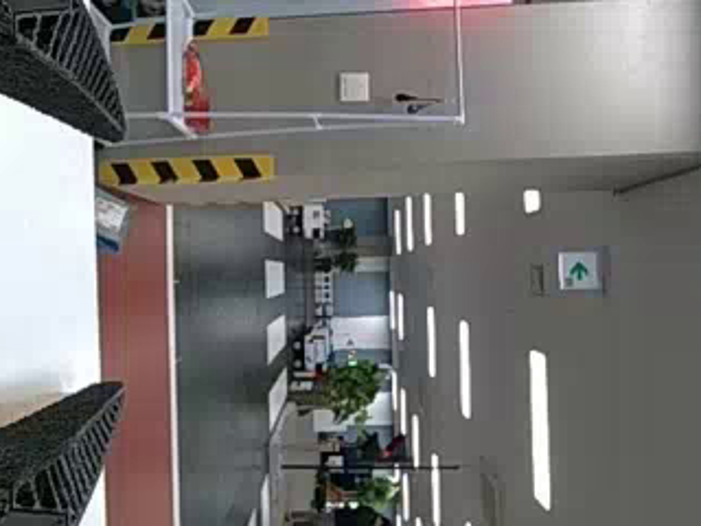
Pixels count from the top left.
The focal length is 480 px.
Kindly provide the distance between the spot at (299, 338) and the spot at (235, 463). (in m) A rough figure will do.
4.9 meters
What depth would a depth sensor at the camera report for the spot at (299, 338)? (in m) A rough figure will do.
9.4 meters
Give me the range from the camera to the spot at (171, 112). (in m) A rough figure will do.
1.7 meters
Please compute the straight-line distance between the spot at (502, 275) and the spot at (171, 112). (in m) A rough figure will do.
3.9 meters
Checking: how far is the spot at (178, 487) from my camera right now? (in m) A rough figure will do.
3.0 meters
The spot at (235, 463) — depth? (in m) A rough figure will do.
4.5 meters
What's the depth to the spot at (200, 38)? (in m) A rough figure will do.
2.1 meters
